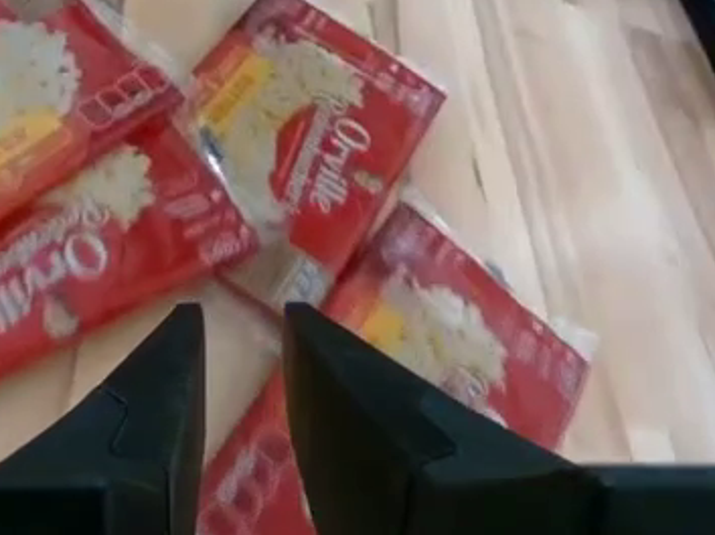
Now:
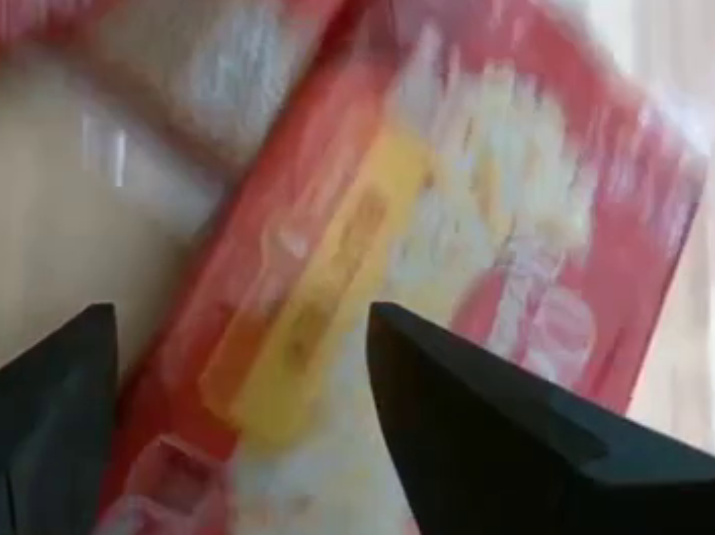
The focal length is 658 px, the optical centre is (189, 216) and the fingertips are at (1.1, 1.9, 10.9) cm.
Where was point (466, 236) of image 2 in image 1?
[426, 367]
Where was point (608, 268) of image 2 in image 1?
[520, 398]
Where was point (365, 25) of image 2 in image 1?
[364, 264]
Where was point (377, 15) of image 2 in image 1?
[372, 255]
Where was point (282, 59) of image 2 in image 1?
[320, 286]
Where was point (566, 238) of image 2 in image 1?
[487, 375]
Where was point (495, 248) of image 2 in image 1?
[443, 374]
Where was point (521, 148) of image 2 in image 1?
[456, 326]
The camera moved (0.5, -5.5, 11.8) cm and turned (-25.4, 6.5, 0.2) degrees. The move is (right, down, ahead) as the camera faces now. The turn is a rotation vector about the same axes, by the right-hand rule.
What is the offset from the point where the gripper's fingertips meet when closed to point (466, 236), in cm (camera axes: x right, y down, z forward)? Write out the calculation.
Same point in image 1: (426, 367)
Lens distortion: small
Corrected for the turn = (426, 367) rotated by (25.4, -6.5, -0.2) degrees = (343, 69)
Disparity in y = 69 − 236 = -167 px
Pixels from centre = 69 − 216 = -147 px
Depth = (focal length × move down − pixels from centre × move ahead) ÷ disparity = (658 × (-5.5) − (-147) × 11.8) ÷ (-167) = (-3619 − (-1734.6)) ÷ (-167) = -1884.4 ÷ (-167) = 11.3 cm
Right of the camera = (x − centre x) × depth ÷ focal length = (466 − 189) × 11.3 ÷ 658 = 4.8 cm
Down from the camera = (y − centre y) × depth ÷ focal length = (236 − 216) × 11.3 ÷ 658 = 0.3 cm
Offset = (right, down, depth) − fingertips = (4.8, 0.3, 11.3) − (1.1, 1.9, 10.9) = (3.7, -1.6, 0.4) cm
Between the fingers? maybe
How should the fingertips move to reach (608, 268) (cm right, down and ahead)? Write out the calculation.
Same point in image 1: (520, 398)
Lens distortion: small
Corrected for the turn = (520, 398) rotated by (25.4, -6.5, -0.2) degrees = (425, 98)
Disparity in x = 425 − 608 = -183 px
Pixels from centre = 425 − 189 = 236 px
Depth = (focal length × move right − pixels from centre × move ahead) ÷ disparity = (658 × 0.5 − 236 × 11.8) ÷ (-183) = (329 − 2784.8) ÷ (-183) = -2455.8 ÷ (-183) = 13.4 cm
Right of the camera = (x − centre x) × depth ÷ focal length = (608 − 189) × 13.4 ÷ 658 = 8.5 cm
Down from the camera = (y − centre y) × depth ÷ focal length = (268 − 216) × 13.4 ÷ 658 = 1.1 cm
Offset = (right, down, depth) − fingertips = (8.5, 1.1, 13.4) − (1.1, 1.9, 10.9) = (7.4, -0.8, 2.5) cm
Between the fingers? no
